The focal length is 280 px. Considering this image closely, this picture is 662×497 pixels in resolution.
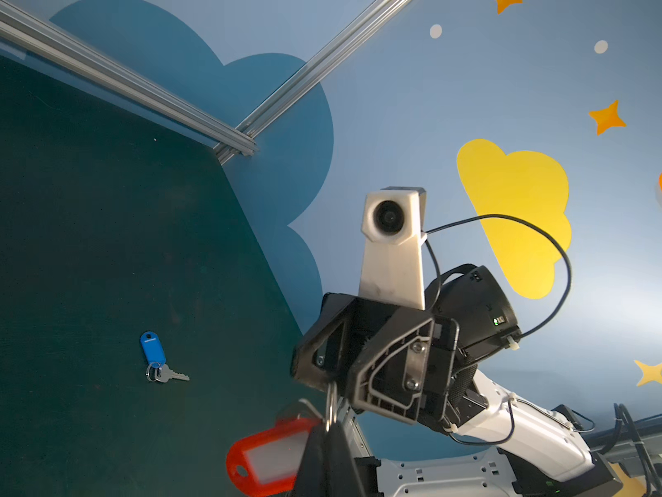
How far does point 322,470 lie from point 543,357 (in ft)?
2.439

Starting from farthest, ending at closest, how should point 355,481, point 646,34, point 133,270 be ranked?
point 646,34
point 133,270
point 355,481

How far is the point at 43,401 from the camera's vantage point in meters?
0.244

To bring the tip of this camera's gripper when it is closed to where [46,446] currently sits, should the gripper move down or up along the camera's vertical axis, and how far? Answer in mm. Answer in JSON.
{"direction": "down", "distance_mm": 107}

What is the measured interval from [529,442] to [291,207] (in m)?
0.638

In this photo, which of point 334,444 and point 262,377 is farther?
point 262,377

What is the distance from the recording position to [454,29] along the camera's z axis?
63.0 centimetres

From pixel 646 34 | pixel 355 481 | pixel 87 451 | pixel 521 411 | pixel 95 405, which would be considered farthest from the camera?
pixel 646 34

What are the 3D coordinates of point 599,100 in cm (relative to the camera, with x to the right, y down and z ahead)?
(51.0, -26.1, 56.9)

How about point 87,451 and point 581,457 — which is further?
point 581,457

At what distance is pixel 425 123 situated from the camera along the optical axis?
0.655 m

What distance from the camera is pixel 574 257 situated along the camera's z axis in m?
0.589

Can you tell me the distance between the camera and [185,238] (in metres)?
0.505

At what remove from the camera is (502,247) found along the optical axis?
623 mm

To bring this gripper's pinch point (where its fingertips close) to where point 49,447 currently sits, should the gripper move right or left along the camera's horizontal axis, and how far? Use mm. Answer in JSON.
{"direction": "left", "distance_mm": 256}

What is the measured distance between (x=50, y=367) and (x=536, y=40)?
900mm

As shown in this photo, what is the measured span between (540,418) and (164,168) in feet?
2.295

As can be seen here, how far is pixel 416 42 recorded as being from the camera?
65.1cm

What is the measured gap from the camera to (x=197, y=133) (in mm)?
698

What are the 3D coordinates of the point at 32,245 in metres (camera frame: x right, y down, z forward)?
(-0.331, -0.003, 0.301)

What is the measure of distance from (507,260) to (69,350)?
0.754 meters

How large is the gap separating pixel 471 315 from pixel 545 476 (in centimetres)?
27.3

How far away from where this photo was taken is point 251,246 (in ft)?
2.273

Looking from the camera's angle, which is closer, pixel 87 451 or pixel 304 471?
pixel 304 471

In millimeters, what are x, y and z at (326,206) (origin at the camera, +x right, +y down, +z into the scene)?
(-14, -96, 729)

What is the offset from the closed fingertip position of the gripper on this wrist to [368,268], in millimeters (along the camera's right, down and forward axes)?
(29, -45, 103)

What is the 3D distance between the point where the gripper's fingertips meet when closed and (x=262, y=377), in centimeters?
47.0
